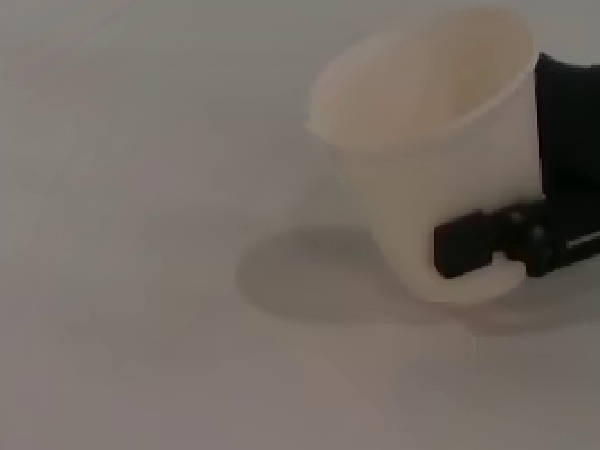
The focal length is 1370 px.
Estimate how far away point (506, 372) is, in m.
0.442
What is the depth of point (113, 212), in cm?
50.9
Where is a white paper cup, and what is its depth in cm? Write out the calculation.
Position in the image: (425, 111)
Edge pixels: (422, 28), (427, 301)
Span in the image = sqrt((427 - 422)^2 + (301 - 28)^2) = 273 px
Actual span: about 9.0 cm
Depth = focal length * actual span / span in the image = 1370 * 9.0 / 273 = 45.2 cm
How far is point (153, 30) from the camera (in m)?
0.670
